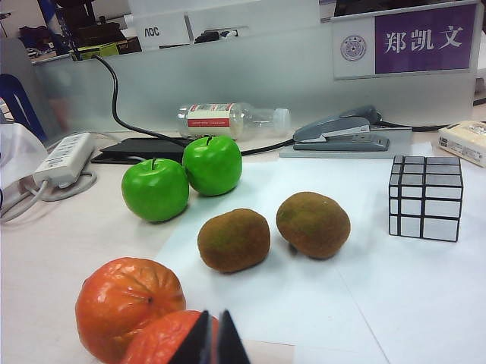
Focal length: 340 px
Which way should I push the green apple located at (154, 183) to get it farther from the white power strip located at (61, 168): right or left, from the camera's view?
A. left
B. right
B
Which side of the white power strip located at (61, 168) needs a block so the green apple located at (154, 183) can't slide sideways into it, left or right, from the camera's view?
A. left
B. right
B
